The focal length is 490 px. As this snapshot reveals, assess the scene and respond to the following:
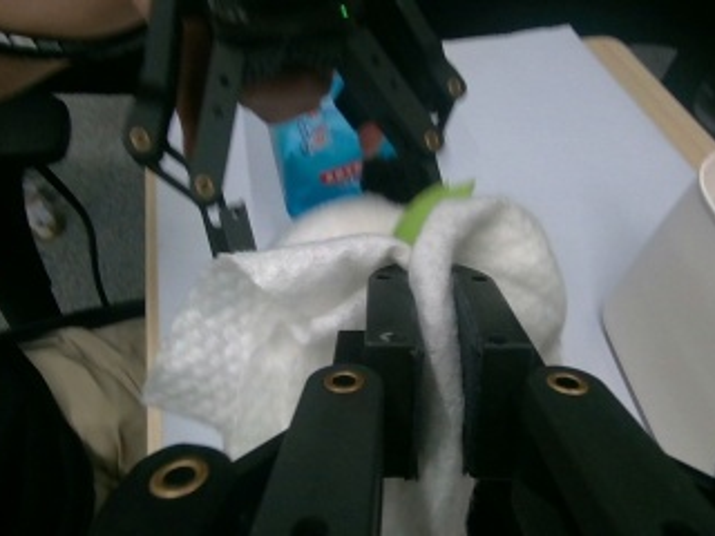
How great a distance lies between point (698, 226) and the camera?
9.80 inches

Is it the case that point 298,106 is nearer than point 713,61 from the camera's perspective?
Yes

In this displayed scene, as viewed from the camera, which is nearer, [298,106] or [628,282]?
[298,106]

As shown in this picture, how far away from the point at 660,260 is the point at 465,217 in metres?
0.243

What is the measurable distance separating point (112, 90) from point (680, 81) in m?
1.815

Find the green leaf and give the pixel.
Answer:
(430, 206)

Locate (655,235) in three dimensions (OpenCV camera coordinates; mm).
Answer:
(182, -20, 288)

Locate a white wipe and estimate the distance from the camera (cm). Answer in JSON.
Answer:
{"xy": [273, 313], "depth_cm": 12.4}

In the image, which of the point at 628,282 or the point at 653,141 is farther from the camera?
the point at 653,141

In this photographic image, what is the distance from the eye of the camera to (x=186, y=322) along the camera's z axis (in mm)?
130

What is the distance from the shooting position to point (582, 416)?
62mm

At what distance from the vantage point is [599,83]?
53.9 centimetres

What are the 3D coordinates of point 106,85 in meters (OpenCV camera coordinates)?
(-0.647, -0.470, 1.269)

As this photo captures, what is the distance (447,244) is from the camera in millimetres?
99

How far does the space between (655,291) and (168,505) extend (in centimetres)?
31.4

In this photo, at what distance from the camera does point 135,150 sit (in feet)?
0.476

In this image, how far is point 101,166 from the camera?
1.426m

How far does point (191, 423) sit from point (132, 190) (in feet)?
3.989

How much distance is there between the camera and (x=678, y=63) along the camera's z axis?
5.370 feet
